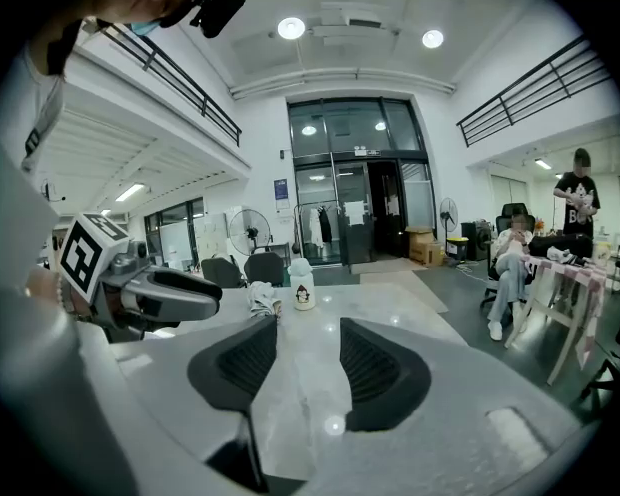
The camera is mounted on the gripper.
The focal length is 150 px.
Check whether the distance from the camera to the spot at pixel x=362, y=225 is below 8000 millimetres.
Yes.
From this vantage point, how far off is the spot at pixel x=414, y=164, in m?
3.173 metres.
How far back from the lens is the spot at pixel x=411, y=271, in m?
2.573 metres.
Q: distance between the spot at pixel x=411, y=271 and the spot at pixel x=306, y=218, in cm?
250.6 centimetres.
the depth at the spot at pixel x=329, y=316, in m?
0.467 metres.
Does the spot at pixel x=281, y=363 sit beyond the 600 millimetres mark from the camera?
No.
